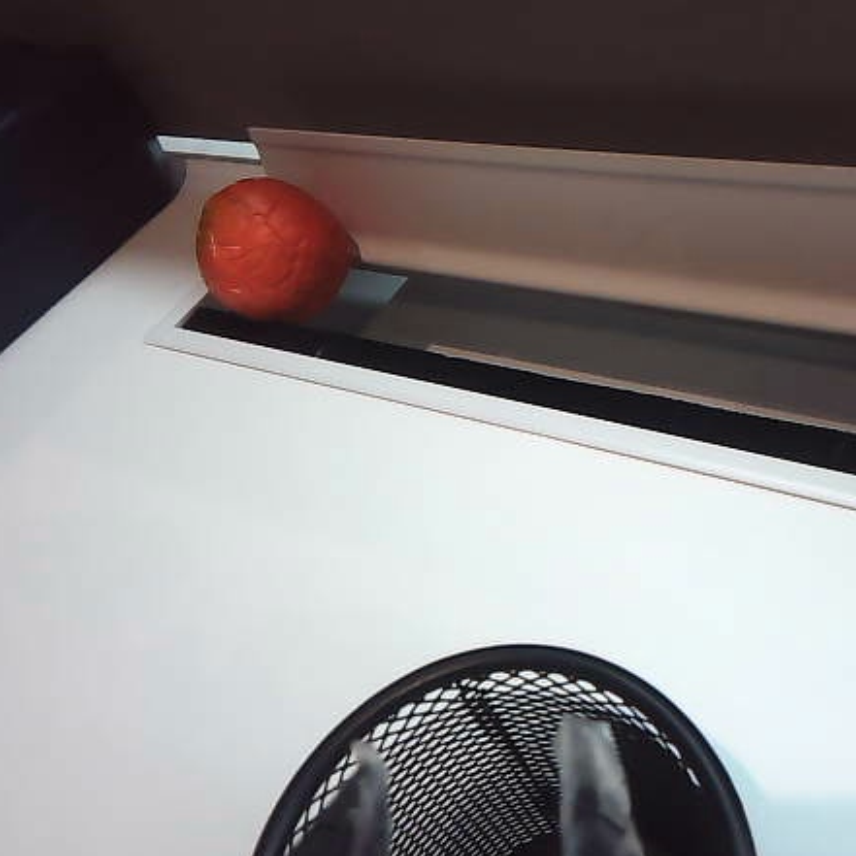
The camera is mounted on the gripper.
- What's the sideways correction so the jaws line up with the orange-red fruit located at <272, 247>, in inches?
- left 5.4 inches
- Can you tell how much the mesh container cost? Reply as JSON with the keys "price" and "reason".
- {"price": null, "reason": "The price can't be told from a photo."}
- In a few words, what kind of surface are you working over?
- A smooth white tabletop
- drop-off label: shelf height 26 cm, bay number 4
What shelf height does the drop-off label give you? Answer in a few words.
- 26 cm
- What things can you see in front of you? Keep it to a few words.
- A reddish fruit-like object, a mesh container, a white table with a slot
